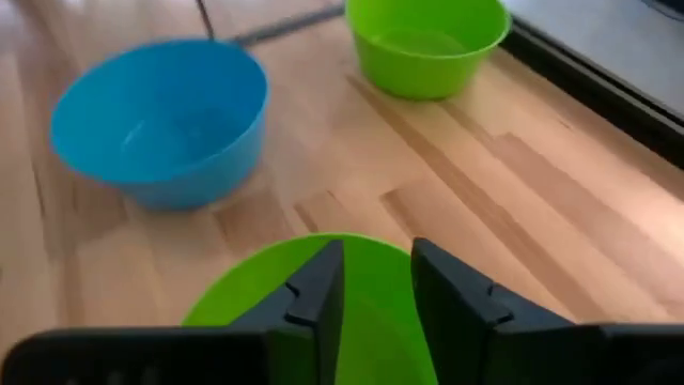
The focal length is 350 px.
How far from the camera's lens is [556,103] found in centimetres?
26.9

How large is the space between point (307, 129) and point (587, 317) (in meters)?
0.203

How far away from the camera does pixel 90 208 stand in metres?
0.212

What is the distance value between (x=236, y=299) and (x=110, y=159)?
0.469 ft

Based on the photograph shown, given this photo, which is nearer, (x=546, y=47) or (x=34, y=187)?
(x=34, y=187)

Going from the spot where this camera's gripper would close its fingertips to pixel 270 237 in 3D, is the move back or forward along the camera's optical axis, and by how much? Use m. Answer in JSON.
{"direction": "forward", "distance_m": 0.093}

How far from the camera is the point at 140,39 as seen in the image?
1.030ft

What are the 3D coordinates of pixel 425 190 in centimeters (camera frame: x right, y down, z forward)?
(5.0, -0.2, 22.1)

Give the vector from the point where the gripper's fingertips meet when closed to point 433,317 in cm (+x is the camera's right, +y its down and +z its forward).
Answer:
(1.0, 1.1, -2.7)

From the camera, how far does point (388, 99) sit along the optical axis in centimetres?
26.9

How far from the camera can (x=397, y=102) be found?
268mm

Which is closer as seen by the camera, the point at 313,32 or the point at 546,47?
the point at 546,47

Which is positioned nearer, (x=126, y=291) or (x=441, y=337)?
(x=441, y=337)

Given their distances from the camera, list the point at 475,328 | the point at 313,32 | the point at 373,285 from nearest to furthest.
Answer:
1. the point at 475,328
2. the point at 373,285
3. the point at 313,32

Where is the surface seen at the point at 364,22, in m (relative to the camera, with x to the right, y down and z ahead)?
(0.014, -0.143, 0.289)

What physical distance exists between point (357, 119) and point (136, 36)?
228 mm

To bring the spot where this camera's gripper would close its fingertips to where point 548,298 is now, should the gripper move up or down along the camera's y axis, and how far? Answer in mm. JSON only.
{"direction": "down", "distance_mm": 37}

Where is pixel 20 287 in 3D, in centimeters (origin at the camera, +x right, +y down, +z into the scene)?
(-17.5, 5.0, 18.4)

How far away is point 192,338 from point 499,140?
9.88 inches

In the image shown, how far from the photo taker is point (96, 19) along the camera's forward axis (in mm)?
331

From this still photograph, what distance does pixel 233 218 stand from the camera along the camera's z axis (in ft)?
0.685

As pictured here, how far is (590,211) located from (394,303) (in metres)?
0.148

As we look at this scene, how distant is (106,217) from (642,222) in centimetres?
32.7

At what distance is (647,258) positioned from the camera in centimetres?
19.7

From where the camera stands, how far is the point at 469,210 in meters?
0.214

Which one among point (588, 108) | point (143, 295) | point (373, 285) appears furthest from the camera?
point (588, 108)

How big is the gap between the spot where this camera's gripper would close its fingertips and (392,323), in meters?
0.067
